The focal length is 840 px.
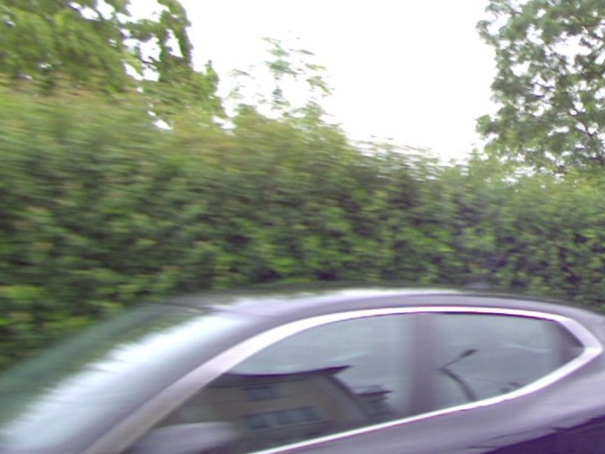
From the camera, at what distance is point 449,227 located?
808 centimetres

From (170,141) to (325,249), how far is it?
1923 mm

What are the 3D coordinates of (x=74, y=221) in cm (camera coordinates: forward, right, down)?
(641, -154, -3)

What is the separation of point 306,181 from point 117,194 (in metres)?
1.69

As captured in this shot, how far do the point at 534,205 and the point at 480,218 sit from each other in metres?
0.76

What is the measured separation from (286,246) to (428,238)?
1412mm

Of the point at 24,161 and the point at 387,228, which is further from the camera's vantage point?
the point at 387,228

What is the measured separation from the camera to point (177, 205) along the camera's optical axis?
679 cm

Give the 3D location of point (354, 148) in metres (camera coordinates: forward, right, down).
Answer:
(7.89, 0.49, -0.70)

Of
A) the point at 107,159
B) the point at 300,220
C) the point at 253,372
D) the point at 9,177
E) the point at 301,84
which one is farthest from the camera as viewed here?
the point at 301,84

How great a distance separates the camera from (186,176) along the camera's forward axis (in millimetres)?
6657

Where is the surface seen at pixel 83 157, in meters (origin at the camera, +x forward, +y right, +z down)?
(6.60, -1.52, -0.47)

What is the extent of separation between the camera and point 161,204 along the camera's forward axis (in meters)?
6.71

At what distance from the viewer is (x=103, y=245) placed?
21.3 feet

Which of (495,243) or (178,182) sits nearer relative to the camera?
(178,182)

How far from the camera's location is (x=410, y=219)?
776cm

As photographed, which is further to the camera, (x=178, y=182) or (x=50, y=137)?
(x=178, y=182)

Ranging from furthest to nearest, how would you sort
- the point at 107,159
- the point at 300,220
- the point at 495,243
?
1. the point at 495,243
2. the point at 300,220
3. the point at 107,159

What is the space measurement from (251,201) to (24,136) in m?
1.67

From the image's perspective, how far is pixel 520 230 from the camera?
8.56 meters

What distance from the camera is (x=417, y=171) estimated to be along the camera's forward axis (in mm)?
8045

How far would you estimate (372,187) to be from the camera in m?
7.65

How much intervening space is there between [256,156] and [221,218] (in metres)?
0.60
